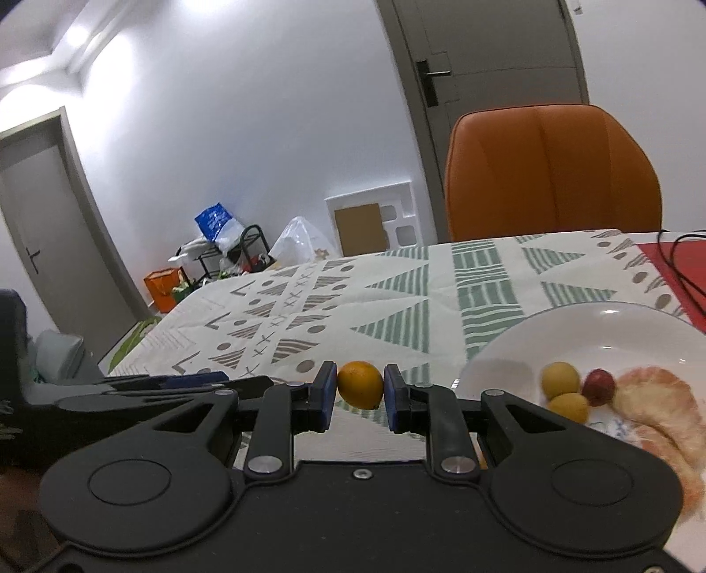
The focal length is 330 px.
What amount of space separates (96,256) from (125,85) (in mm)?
1365

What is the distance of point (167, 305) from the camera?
2.290m

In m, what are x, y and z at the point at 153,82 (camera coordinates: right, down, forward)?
(-1.360, -1.358, 1.484)

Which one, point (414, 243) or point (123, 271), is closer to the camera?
point (414, 243)

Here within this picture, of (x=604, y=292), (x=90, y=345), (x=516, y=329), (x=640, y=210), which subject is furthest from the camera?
(x=90, y=345)

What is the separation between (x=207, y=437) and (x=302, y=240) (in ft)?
5.306

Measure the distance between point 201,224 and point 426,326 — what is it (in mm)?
1780

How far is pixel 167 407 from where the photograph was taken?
122 mm

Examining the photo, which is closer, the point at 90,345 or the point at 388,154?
the point at 388,154

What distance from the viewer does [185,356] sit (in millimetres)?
360

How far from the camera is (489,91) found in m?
1.218

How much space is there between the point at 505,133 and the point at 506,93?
957mm

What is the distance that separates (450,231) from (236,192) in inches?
63.83

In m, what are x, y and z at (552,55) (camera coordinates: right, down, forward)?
(0.862, -1.075, 1.023)

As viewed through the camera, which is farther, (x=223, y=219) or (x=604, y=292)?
(x=223, y=219)

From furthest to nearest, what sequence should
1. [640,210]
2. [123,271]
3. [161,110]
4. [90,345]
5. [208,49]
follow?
[123,271], [90,345], [161,110], [208,49], [640,210]

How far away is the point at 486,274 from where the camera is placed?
336mm

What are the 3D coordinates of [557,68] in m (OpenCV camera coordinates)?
(0.891, -1.020, 1.052)

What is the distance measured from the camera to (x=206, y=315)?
0.448 meters

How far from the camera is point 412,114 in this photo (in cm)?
137.3

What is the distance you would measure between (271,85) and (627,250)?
172.3 cm

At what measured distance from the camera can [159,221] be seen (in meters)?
2.064

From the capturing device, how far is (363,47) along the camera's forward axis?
1238mm
